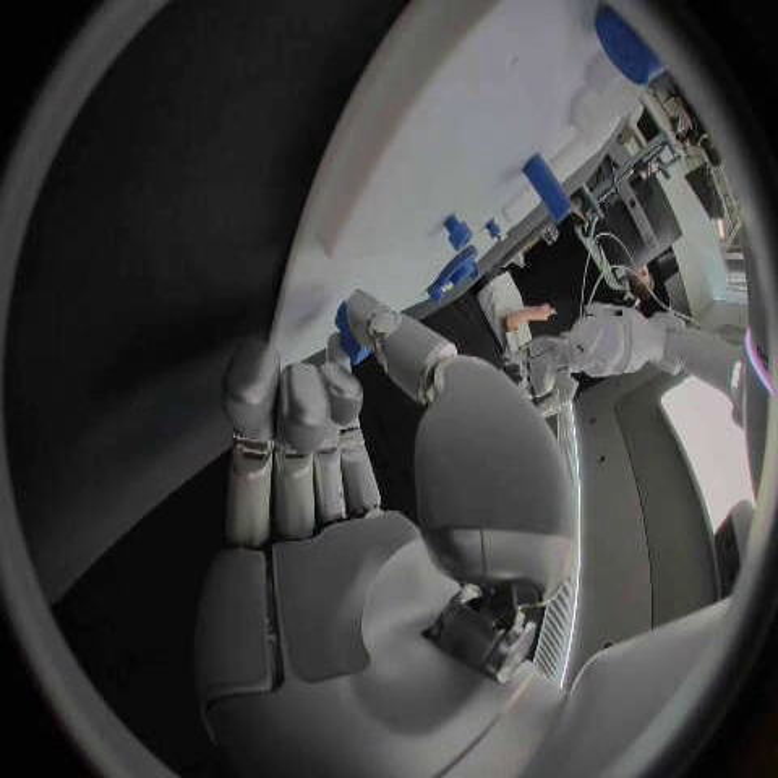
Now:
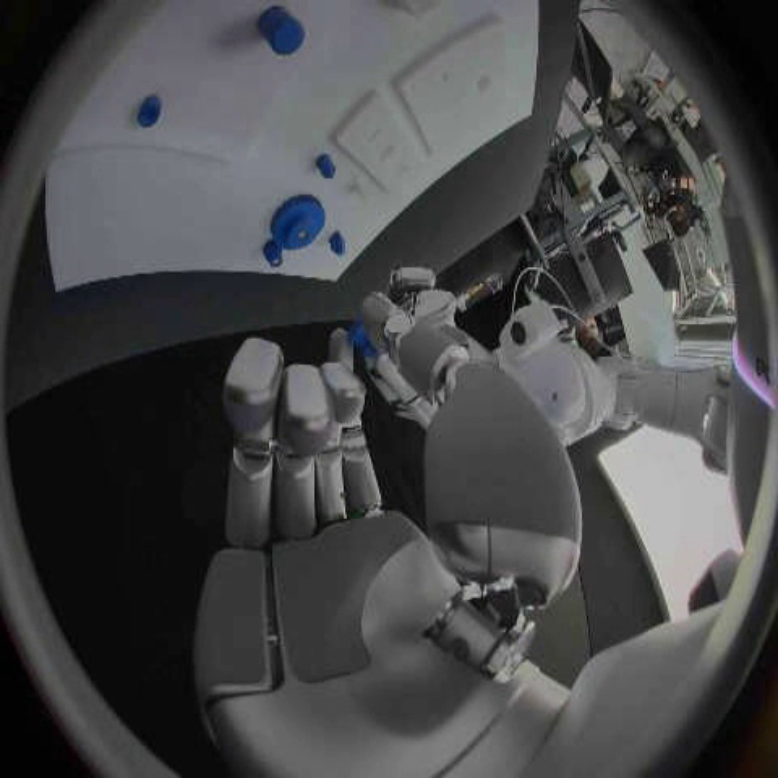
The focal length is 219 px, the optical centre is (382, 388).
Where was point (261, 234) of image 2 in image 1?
[434, 279]
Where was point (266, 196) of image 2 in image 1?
[452, 257]
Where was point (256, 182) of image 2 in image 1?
[453, 250]
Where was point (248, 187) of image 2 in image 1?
[447, 254]
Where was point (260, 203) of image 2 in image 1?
[446, 261]
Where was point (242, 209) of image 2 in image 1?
[434, 269]
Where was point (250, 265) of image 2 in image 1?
[415, 301]
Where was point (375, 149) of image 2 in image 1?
[522, 210]
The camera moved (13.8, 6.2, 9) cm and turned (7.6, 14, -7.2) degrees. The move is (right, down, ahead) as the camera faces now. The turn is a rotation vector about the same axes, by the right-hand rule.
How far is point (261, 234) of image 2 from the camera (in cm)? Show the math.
In image 1: (434, 279)
Lens distortion: too large to triangulate
Depth ≈ 18.8 cm
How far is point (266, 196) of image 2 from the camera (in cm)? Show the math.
In image 1: (452, 257)
Lens distortion: too large to triangulate
Depth ≈ 15.3 cm
